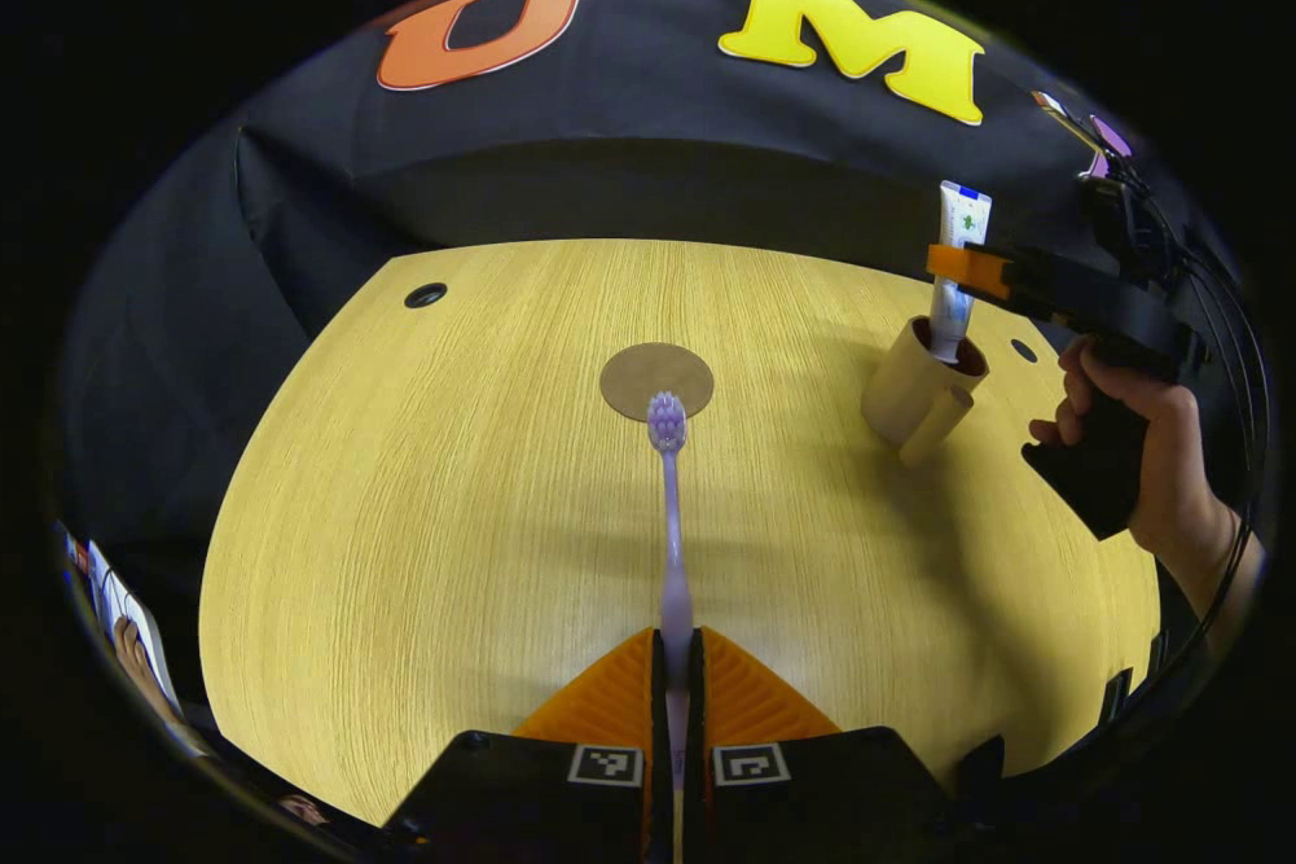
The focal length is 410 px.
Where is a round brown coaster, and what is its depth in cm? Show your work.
Location: (653, 367)
Edges: (599, 386), (711, 374)
Apparent size = sqrt((711 - 599)**2 + (386 - 374)**2) = 113 px
Actual size ~ 9.5 cm
Depth = focal length * actual size / apparent size = 410 * 9.5 / 113 = 34.5 cm
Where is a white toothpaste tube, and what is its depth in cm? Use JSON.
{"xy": [952, 332], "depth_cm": 23.6}
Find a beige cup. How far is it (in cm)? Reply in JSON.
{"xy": [918, 397], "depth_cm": 27.1}
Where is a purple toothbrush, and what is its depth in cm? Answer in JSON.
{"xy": [664, 416], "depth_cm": 15.8}
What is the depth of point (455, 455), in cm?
26.9
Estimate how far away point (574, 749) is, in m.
0.06
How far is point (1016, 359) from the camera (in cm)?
43.0
